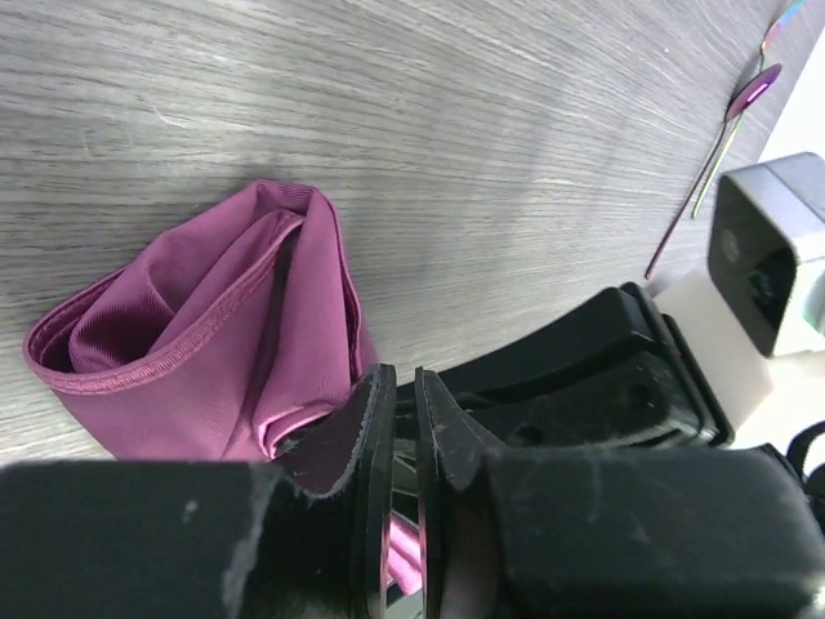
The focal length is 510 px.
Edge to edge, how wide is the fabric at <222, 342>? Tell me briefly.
Edge to edge, the fabric at <222, 342> spans 0.08 metres.
